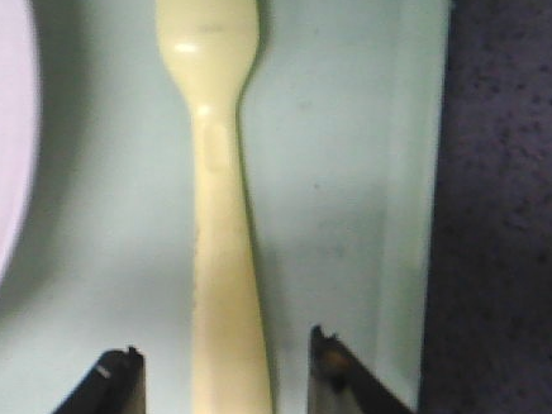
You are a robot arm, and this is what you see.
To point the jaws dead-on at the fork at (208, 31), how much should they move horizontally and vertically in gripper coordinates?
4 mm left, 61 mm up
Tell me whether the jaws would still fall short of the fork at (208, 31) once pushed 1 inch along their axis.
yes
